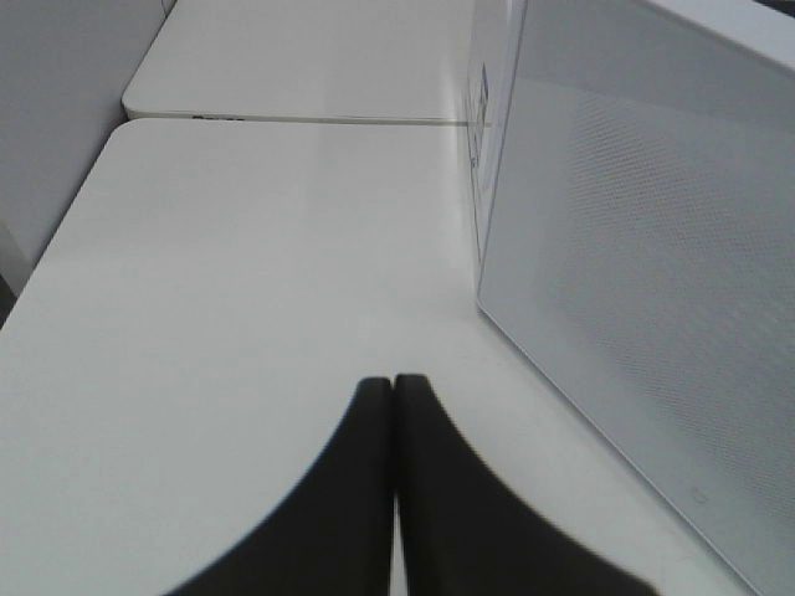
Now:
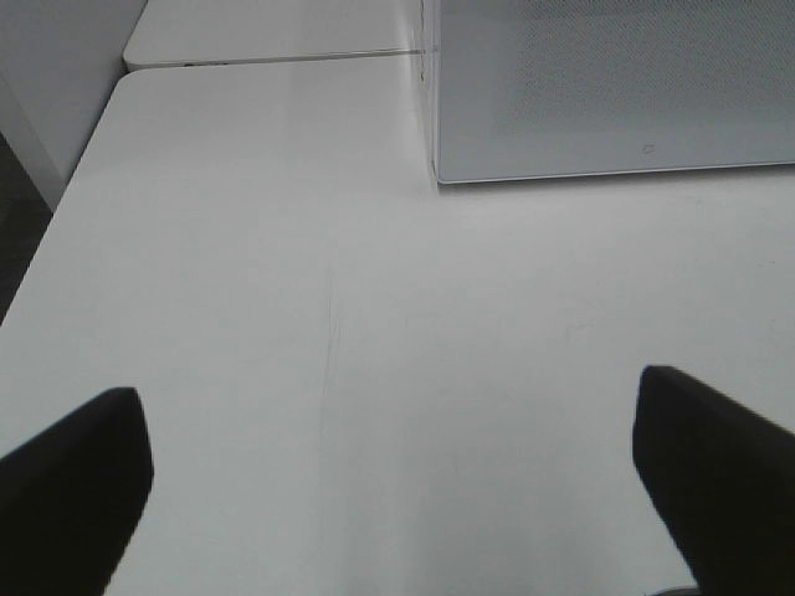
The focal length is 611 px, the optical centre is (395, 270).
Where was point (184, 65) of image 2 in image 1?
[193, 116]
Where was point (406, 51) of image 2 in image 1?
[452, 122]
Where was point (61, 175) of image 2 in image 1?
[27, 257]
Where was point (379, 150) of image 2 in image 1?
[417, 254]
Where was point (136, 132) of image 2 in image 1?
[125, 202]
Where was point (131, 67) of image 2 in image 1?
[130, 114]
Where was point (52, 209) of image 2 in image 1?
[15, 294]
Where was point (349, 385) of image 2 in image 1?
out of view
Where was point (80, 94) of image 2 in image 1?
[62, 153]
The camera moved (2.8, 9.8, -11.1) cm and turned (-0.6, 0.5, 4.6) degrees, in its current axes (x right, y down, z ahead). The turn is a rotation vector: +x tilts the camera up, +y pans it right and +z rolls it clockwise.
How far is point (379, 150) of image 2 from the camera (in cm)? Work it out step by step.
Same point in image 1: (417, 254)
Lens distortion: small
Corrected for the turn = (417, 254) rotated by (0.6, -0.5, -4.6) degrees = (410, 246)
Disparity in y = 246 - 150 = 96 px
Pixels from centre = 246 - 270 = -24 px
Depth = (focal length * move down - pixels from centre * move ahead) / disparity = (611 * 9.8 - (-24) * (-11.1)) / 96 = (5987.8 - 266.4) / 96 = 5721.4 / 96 = 59.6 cm
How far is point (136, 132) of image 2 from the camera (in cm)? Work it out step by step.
Same point in image 1: (125, 202)
Lens distortion: small
Corrected for the turn = (125, 202) rotated by (0.6, -0.5, -4.6) degrees = (113, 217)
Disparity in y = 217 - 132 = 85 px
Pixels from centre = 217 - 270 = -53 px
Depth = (focal length * move down - pixels from centre * move ahead) / disparity = (611 * 9.8 - (-53) * (-11.1)) / 85 = (5987.8 - 588.3) / 85 = 5399.5 / 85 = 63.5 cm
